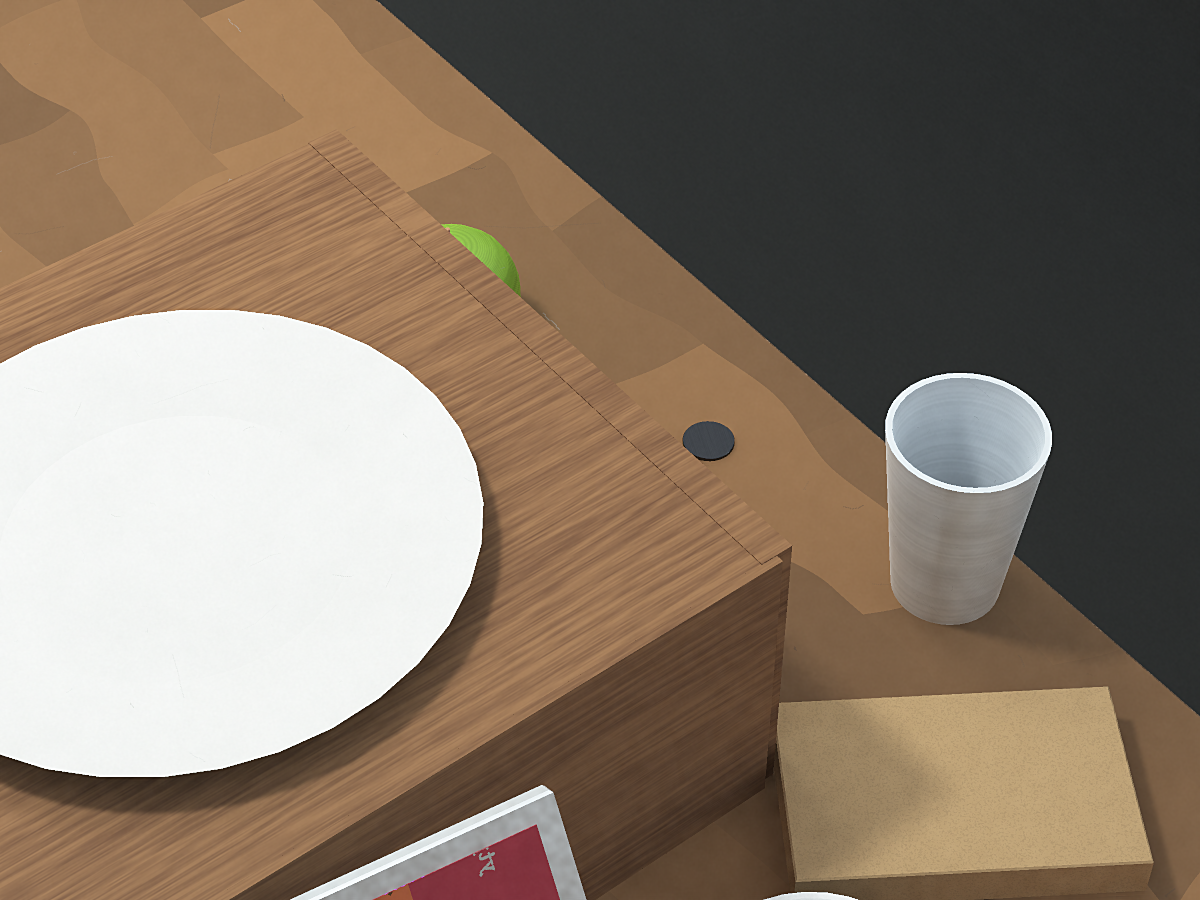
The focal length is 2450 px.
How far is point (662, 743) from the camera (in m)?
0.967
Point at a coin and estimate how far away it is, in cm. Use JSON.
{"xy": [709, 440], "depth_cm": 118.7}
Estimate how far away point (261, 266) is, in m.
1.056
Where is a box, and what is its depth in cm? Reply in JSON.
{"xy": [959, 796], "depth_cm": 102.0}
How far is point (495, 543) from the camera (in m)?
0.947
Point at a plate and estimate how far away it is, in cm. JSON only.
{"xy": [217, 539], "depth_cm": 94.3}
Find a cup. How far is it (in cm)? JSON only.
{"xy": [952, 523], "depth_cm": 104.9}
